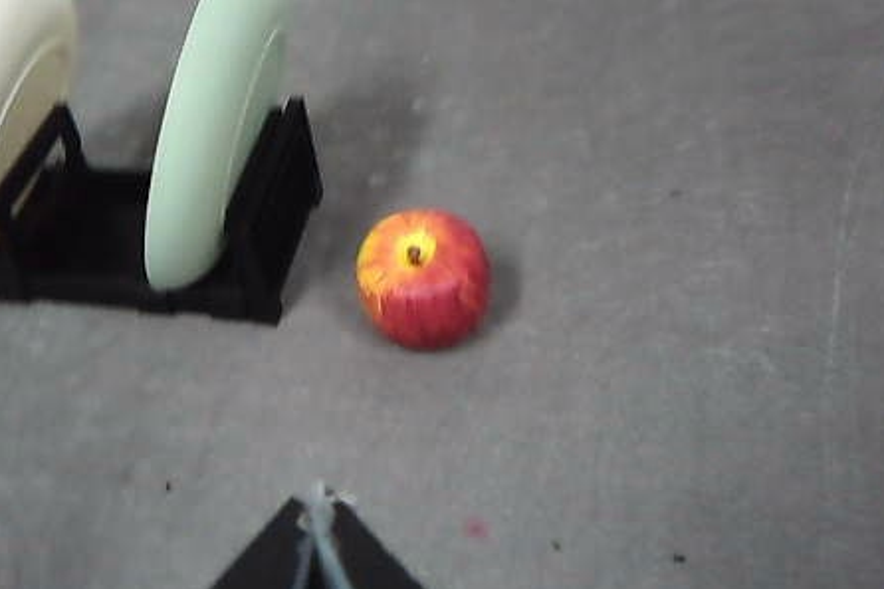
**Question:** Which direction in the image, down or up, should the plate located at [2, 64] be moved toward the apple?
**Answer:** down

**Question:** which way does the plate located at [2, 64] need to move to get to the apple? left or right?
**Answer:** right

